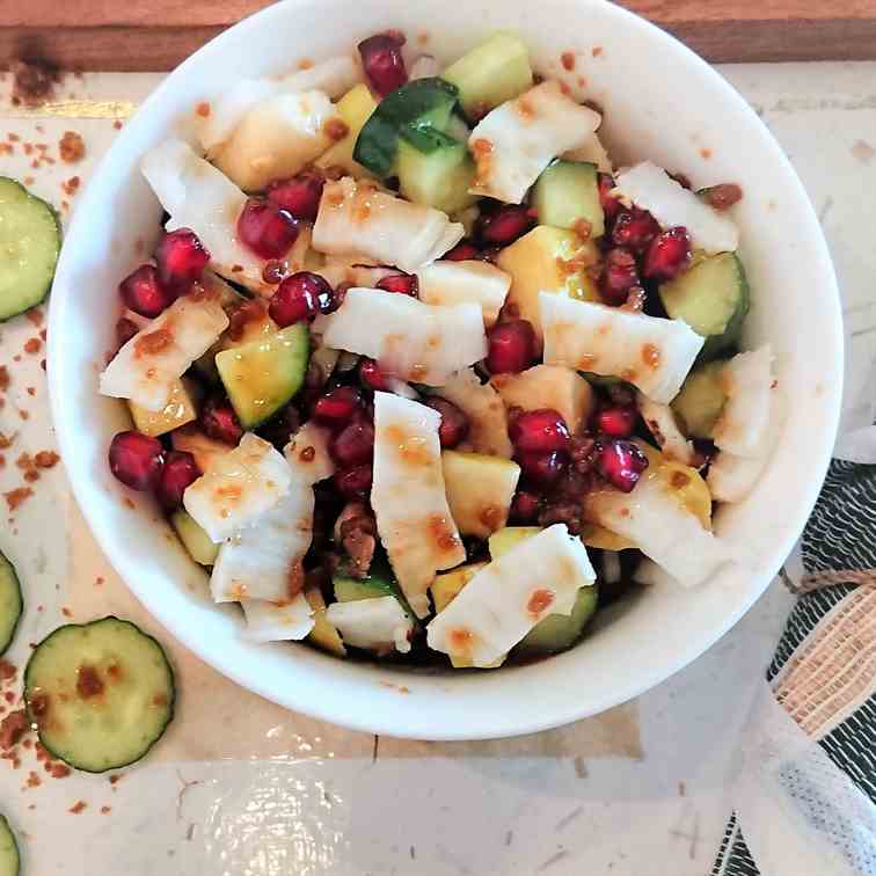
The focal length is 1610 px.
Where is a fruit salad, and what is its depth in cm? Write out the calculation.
Position in the image: (433, 360)
Edges: (155, 249), (753, 486)
Size in the image = √((753 − 155)² + (486 − 249)²) = 643 px
True size ≈ 12.0 cm
Distance = focal length × true size ÷ size in the image = 1610 × 12.0 ÷ 643 = 30.0 cm
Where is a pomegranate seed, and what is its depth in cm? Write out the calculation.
Position in the image: (299, 299)
Edges: (269, 315), (328, 284)
Size in the image = √((328 − 269)² + (315 − 284)²) = 67 px
True size ≈ 1.2 cm
Distance = focal length × true size ÷ size in the image = 1610 × 1.2 ÷ 67 = 28.8 cm
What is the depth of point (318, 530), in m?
0.30
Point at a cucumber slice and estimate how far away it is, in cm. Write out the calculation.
Position in the image: (99, 693)
Edges: (92, 621), (108, 768)
Size in the image = √((108 − 92)² + (768 − 621)²) = 148 px
True size ≈ 3.1 cm
Distance = focal length × true size ÷ size in the image = 1610 × 3.1 ÷ 148 = 33.7 cm
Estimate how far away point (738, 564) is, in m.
0.29
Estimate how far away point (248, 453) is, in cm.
29.2
